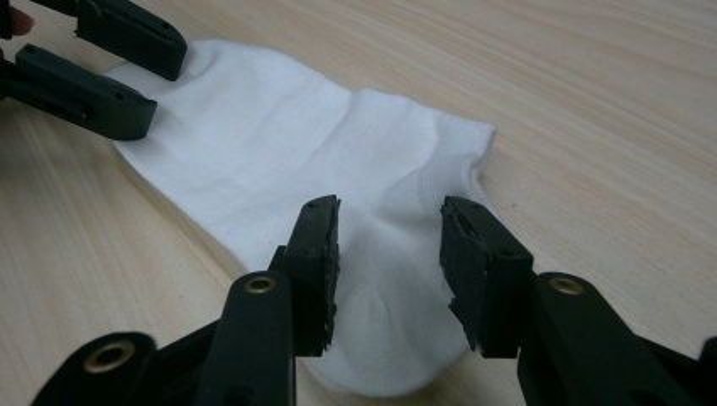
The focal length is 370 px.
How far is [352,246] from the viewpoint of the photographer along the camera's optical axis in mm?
99

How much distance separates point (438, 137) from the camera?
111 millimetres

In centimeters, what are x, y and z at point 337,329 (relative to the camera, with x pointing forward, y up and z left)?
(9.1, -3.1, 0.5)

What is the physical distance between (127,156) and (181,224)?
3.8 centimetres

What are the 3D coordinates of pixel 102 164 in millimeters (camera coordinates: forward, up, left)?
(161, 17, 113)

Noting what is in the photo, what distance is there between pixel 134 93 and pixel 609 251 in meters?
0.171

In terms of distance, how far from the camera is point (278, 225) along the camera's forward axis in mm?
110

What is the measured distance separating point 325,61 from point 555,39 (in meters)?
0.102

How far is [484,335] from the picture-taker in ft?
0.226

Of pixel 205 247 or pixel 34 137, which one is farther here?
pixel 34 137

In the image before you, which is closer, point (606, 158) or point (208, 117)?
point (606, 158)

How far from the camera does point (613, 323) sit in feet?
0.183

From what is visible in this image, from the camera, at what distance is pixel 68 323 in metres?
0.127

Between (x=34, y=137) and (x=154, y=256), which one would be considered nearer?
(x=154, y=256)

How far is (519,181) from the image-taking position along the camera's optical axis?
0.423 ft

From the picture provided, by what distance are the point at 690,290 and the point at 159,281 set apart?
168 mm

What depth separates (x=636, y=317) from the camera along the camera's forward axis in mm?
104
